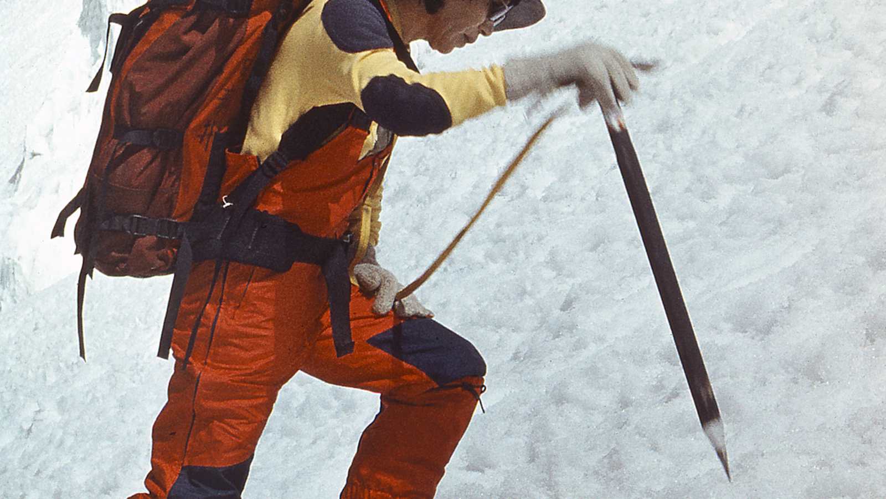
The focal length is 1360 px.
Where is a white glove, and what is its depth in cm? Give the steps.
Pixel: (574, 70)
Opposite edges: (505, 74), (636, 75)
Size in the image = √((636 − 505)² + (75 − 74)²) = 131 px
Actual size ≈ 21.1 cm
Depth = focal length × actual size / size in the image = 1360 × 21.1 / 131 = 219.1 cm
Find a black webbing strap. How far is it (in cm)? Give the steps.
Pixel: (176, 295)
Opposite edges: (163, 358), (187, 234)
Size in the image = √((187 − 163)² + (358 − 234)²) = 126 px
Actual size ≈ 23.7 cm
Depth = focal length × actual size / size in the image = 1360 × 23.7 / 126 = 255.8 cm
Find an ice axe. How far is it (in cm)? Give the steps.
Pixel: (666, 285)
Opposite edges: (611, 109), (730, 479)
Size in the image = √((730 − 611)² + (479 − 109)²) = 389 px
Actual size ≈ 64.2 cm
Depth = focal length × actual size / size in the image = 1360 × 64.2 / 389 = 224.5 cm
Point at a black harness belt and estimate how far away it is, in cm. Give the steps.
Pixel: (271, 255)
Opposite edges: (188, 224), (349, 289)
Size in the image = √((349 − 188)² + (289 − 224)²) = 174 px
Actual size ≈ 32.8 cm
Depth = focal length × actual size / size in the image = 1360 × 32.8 / 174 = 256.4 cm
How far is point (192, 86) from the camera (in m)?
2.455
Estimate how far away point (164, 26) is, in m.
2.480
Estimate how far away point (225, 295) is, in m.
2.572
